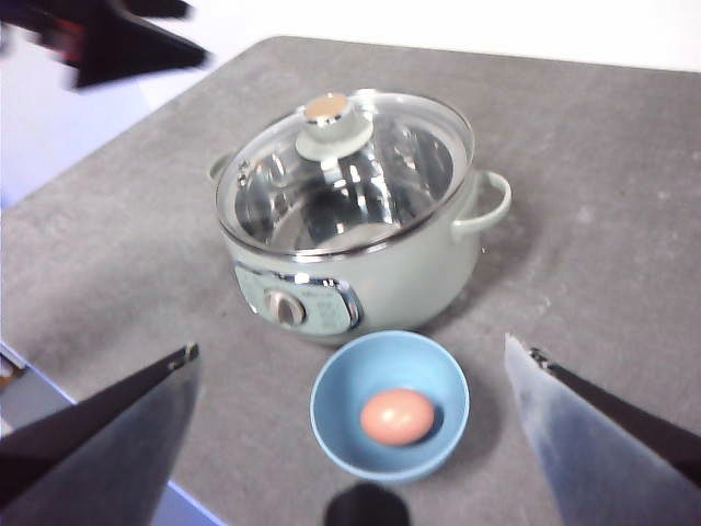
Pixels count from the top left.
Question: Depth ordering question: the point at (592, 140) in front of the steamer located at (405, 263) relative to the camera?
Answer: no

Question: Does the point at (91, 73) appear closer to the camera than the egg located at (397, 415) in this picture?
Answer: yes

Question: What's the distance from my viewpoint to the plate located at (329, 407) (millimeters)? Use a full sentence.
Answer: The estimated depth of the plate located at (329, 407) from the camera is 398 mm.

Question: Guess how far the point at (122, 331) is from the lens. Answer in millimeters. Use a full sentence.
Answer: The depth of the point at (122, 331) is 545 mm.

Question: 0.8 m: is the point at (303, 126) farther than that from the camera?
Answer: no

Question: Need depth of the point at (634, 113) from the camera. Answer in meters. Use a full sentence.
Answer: Seen from the camera, the point at (634, 113) lies at a depth of 0.646 m.

